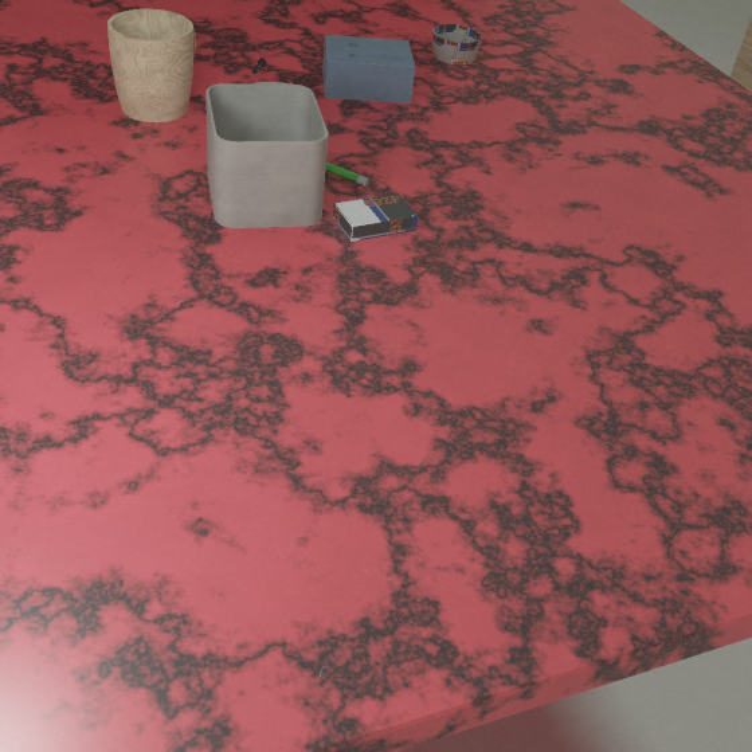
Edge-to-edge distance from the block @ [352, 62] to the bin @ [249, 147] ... 164 mm
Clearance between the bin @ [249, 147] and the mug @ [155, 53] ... 98 mm
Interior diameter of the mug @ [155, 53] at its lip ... 77 mm
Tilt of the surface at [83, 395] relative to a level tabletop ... 0 degrees
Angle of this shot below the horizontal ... 40 degrees
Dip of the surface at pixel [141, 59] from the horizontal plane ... 89 degrees
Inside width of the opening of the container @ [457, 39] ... 59 mm
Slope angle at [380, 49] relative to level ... 1 degree
